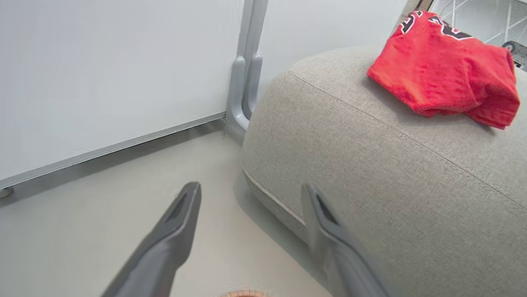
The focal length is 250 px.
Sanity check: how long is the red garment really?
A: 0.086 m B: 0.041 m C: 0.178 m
C

